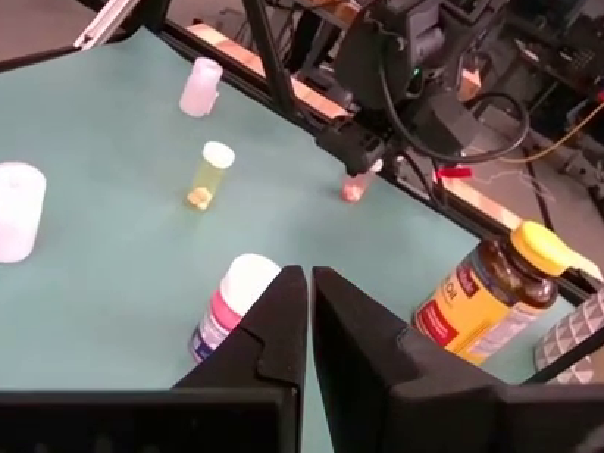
Quick sanity check: point <341, 141> more than 30 in out from the camera?
=> no
Does the camera see point <34, 6> at a greater distance than point <9, 208>?
=> yes
Give me the depth of point <322, 347>. (Unit: inches)
=> 3.7 in
Distance from camera to point <584, 408>: does it exceed 2.4 in?
=> no
Estimate the distance that separates point <344, 436> and point <322, 347>. (Unit: inches)
=> 0.7 in
Is point <422, 380> less than 1 in from the camera?
=> no
For this image, determine the depth of point <344, 436>. (Unit: inches)
=> 3.2 in
